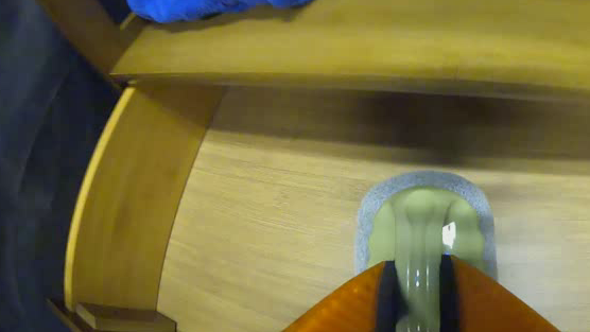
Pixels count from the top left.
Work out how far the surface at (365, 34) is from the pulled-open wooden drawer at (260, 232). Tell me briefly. Approximately 8.0 in.
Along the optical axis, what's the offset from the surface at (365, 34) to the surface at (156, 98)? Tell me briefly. Around 4.7 in deeper.
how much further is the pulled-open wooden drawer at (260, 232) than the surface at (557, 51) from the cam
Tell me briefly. Roughly 6.8 in.
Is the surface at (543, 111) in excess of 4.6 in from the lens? yes
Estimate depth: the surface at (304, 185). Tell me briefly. Looks like 11.8 in.
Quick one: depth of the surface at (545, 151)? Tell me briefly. 8.8 in from the camera.
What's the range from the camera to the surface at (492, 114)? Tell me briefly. Estimated at 10.0 in.
